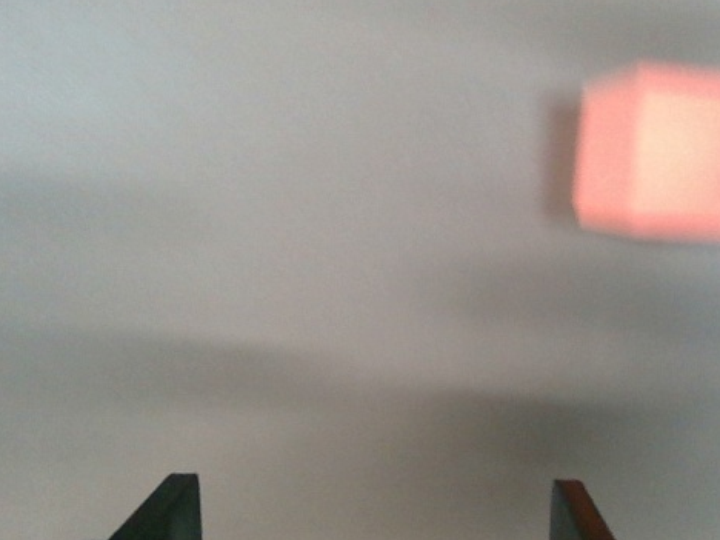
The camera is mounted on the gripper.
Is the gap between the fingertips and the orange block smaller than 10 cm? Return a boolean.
false
